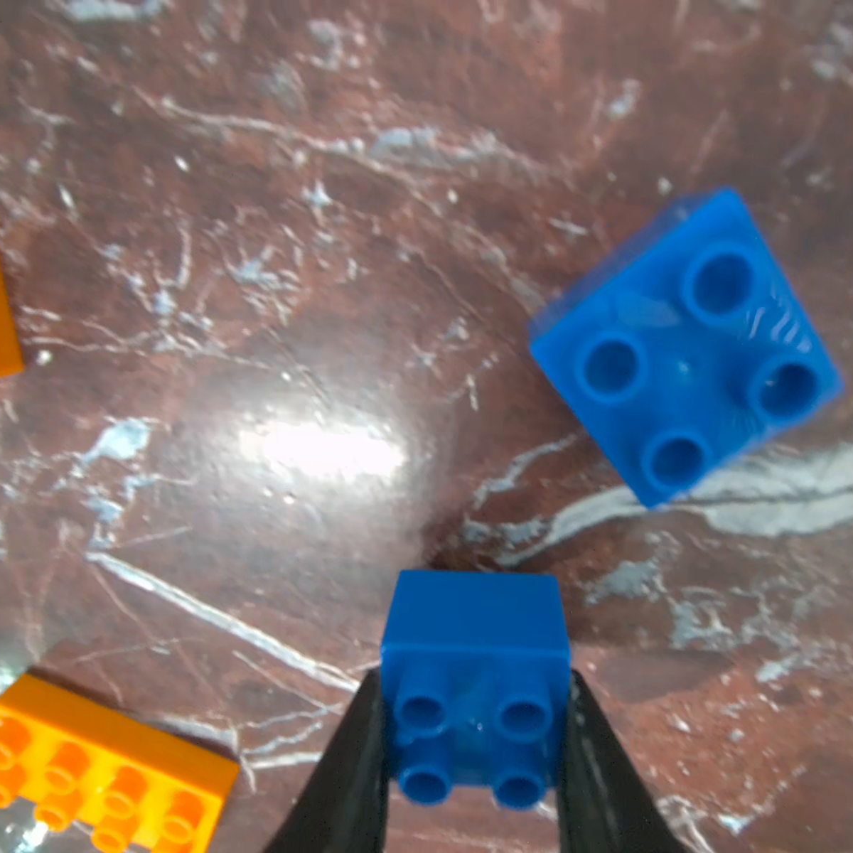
1. Which way should you move, and how far in each direction, so you point directly at the small blue lego brick at pixel 473,628? Reply in plain English.
0 mm to the right and 20 mm up should do it.
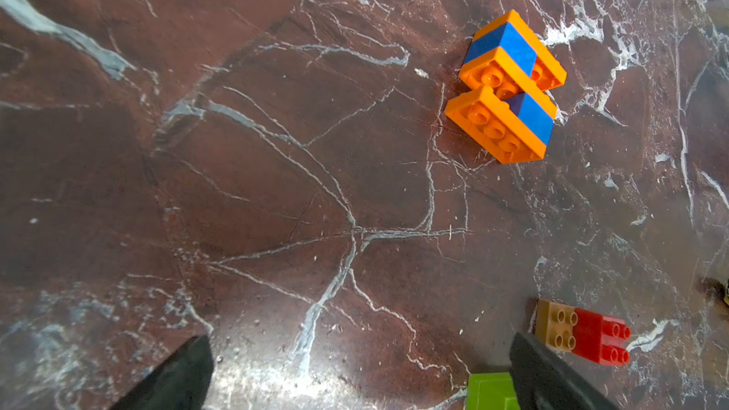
2. Which way should you move, and how far in each direction, so you point directly at the orange-and-blue assembly at pixel 507,89? Reply in plain English.
100 mm to the right and 41 mm up should do it.
